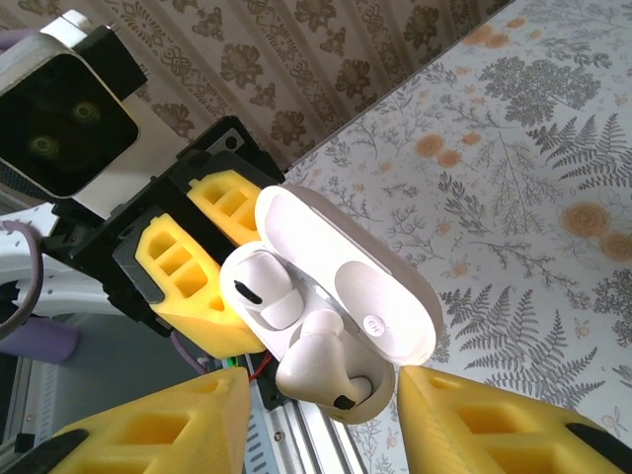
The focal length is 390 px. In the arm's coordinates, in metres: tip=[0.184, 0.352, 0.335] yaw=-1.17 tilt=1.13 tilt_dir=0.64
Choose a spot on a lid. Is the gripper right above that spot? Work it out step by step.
Lid: pixel (393, 306)
Spot straight below the gripper: (323, 383)
Gap right in the picture ≈ 0.022 m
Gap up in the picture ≈ 0.013 m
Picture right, in the arm's axes = (cos(yaw), sin(yaw)) = (cos(-1.17), sin(-1.17)) = (0.390, -0.921)
Picture up, in the arm's axes = (-sin(yaw), cos(yaw)) = (0.921, 0.390)
Move = gap right · picture right + gap up · picture up = 0.022 · (0.390, -0.921) + 0.013 · (0.921, 0.390) = (0.021, -0.015) m
Goal = tip + move = (0.184, 0.352) + (0.021, -0.015) = (0.205, 0.337) m
Length of the move = √(0.021² + (-0.015)²) = 0.026 m
Lined up (within 0.02 m)? 0.026 ≥ 0.02, so no
